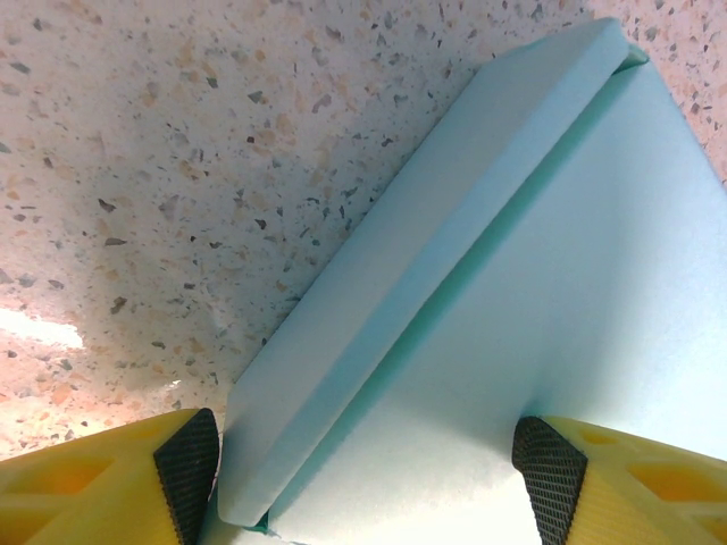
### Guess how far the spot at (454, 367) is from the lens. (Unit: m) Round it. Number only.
0.08

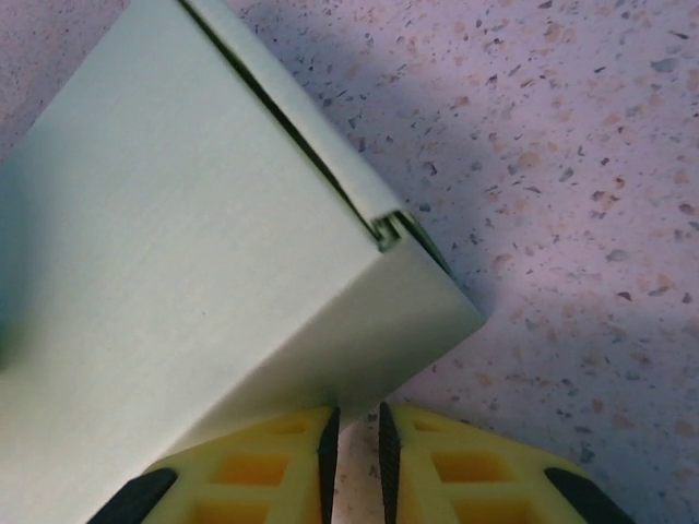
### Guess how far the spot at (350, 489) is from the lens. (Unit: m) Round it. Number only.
0.10

